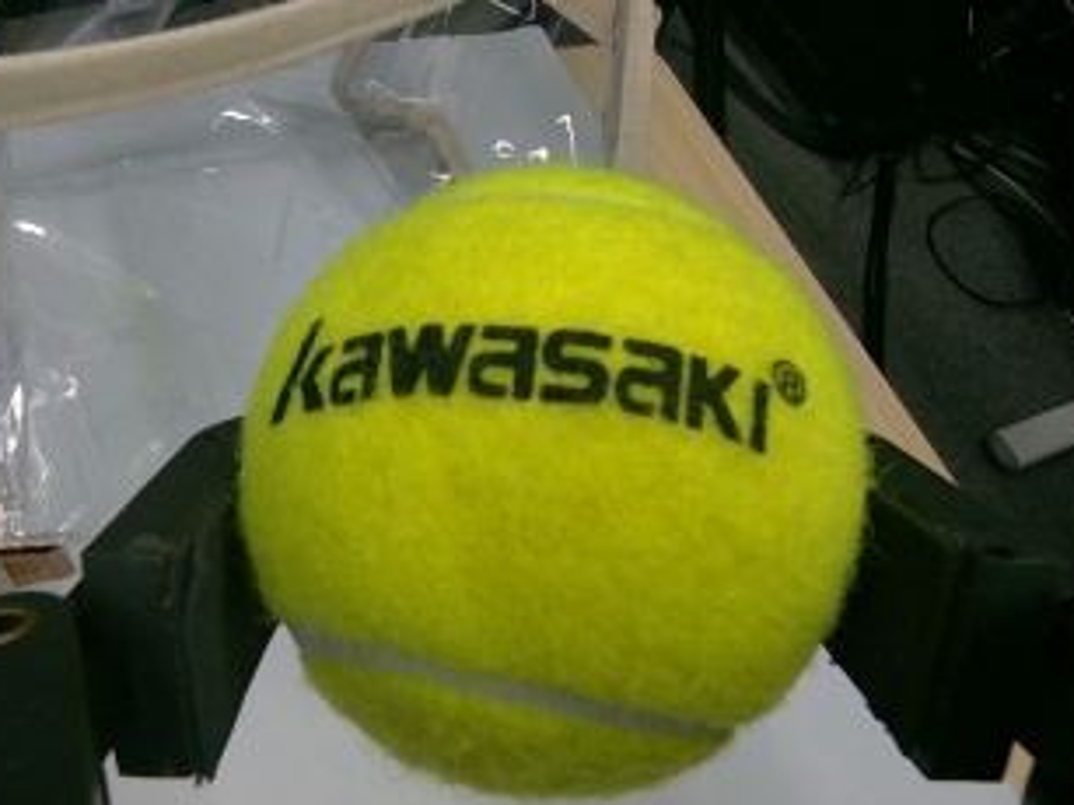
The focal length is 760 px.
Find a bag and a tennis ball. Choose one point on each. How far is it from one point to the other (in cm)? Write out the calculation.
Bag: at (50, 190), depth ≈ 35.4 cm
Tennis ball: at (554, 502), depth ≈ 5.9 cm
Difference in the image plane ≈ 23.1 cm
Depth difference = 35.4 − 5.9 = 29.5 cm
Straight-line distance = √(difference in the image plane² + depth difference²) = √(23.1² + 29.5²) = 37.5 cm
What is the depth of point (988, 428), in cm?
128.7
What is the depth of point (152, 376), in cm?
32.4
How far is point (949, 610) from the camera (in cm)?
7.0
